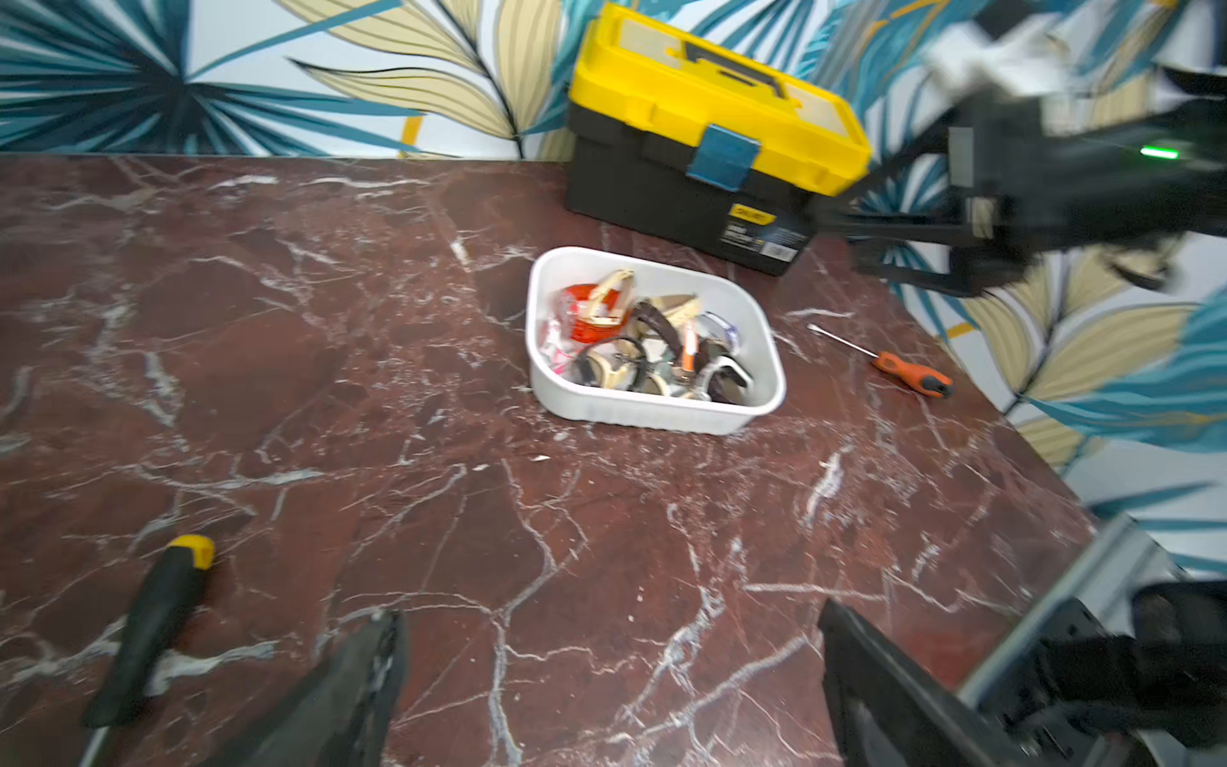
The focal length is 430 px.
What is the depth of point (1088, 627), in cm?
42.6
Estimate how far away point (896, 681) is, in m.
0.071
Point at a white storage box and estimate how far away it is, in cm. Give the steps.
Location: (564, 267)
Opposite edges: (647, 427), (664, 264)
Size in the image = √((664 - 647)² + (427 - 264)²) = 164 px
Physical size ≈ 16.8 cm
Depth = focal length × physical size / size in the image = 430 × 16.8 / 164 = 44.0 cm
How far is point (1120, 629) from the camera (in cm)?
44.7
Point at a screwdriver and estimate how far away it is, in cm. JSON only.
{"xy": [172, 587], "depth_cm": 24.1}
